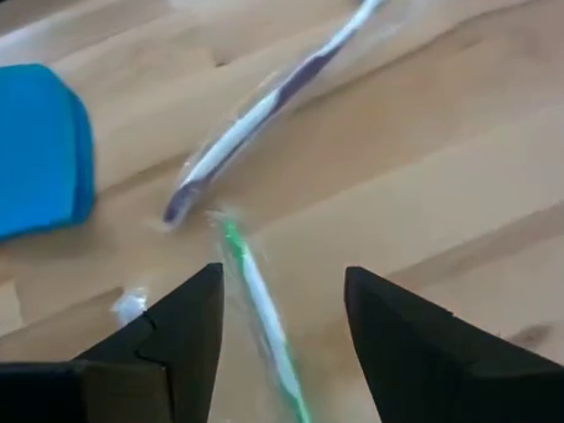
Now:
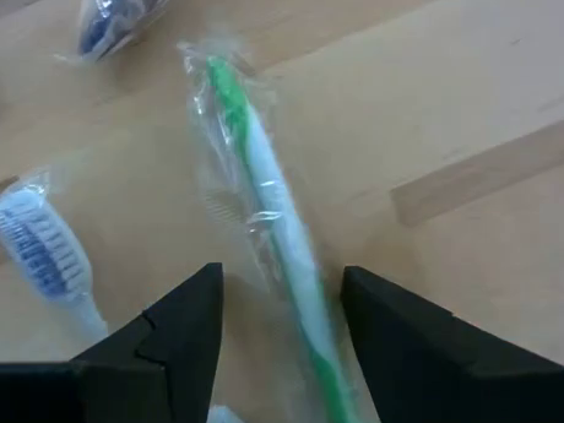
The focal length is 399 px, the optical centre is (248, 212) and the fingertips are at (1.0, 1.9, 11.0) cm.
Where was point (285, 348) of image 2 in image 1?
[265, 388]
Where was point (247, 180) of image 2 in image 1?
[243, 290]
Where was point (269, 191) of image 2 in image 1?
[256, 297]
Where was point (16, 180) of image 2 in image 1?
[124, 290]
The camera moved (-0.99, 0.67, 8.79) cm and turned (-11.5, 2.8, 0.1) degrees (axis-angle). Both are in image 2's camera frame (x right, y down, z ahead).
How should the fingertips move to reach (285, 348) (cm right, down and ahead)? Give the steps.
In image 1: (265, 388)
Lens distortion: small
With the camera's turn undone = (265, 388) rotated by (11.5, -2.8, -0.1) degrees = (245, 299)
Shift in y = 299 - 348 = -49 px
Pixels from centre = 299 - 212 = 87 px
Depth = (focal length * move down - pixels from centre * move ahead) / shift = (399 * 0.67 - 87 * 8.79) / (-49) = (267.33 - 764.73) / (-49) = -497.4 / (-49) = 10.2 cm
Right of the camera = (x - centre x) * depth / focal length = (285 - 248) * 10.2 / 399 = 0.9 cm
Down from the camera = (y - centre y) * depth / focal length = (348 - 212) * 10.2 / 399 = 3.5 cm
Offset = (right, down, depth) - fingertips = (0.9, 3.5, 10.2) - (1.0, 1.9, 11.0) = (-0.1, 1.6, -0.8) cm
Would the fingertips close on that exact spot? maybe
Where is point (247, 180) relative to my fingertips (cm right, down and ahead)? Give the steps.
In image 1: (243, 290)
Lens distortion: small
With the camera's turn undone = (243, 290) rotated by (11.5, -2.8, -0.1) degrees = (224, 209)
Shift in y = 209 - 180 = 29 px
Pixels from centre = 209 - 212 = -3 px
Depth = (focal length * move down - pixels from centre * move ahead) / shift = (399 * 0.67 - (-3) * 8.79) / 29 = (267.33 - (-26.37)) / 29 = 293.7 / 29 = 10.1 cm
Right of the camera = (x - centre x) * depth / focal length = (247 - 248) * 10.1 / 399 = 0.0 cm
Down from the camera = (y - centre y) * depth / focal length = (180 - 212) * 10.1 / 399 = -0.8 cm
Offset = (right, down, depth) - fingertips = (0.0, -0.8, 10.1) - (1.0, 1.9, 11.0) = (-1.0, -2.7, -0.9) cm
Would the fingertips close on that exact spot? no
